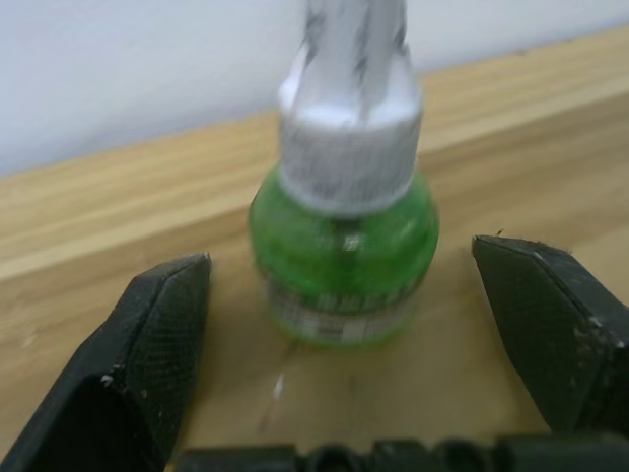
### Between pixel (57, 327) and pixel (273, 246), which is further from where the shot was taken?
Pixel (57, 327).

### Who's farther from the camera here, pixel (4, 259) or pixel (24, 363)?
Pixel (4, 259).

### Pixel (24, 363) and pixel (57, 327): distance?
1.1 centimetres.

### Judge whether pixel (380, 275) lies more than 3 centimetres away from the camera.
Yes.

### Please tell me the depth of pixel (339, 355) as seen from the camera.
9.6 centimetres.

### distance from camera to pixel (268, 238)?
8.1 centimetres.

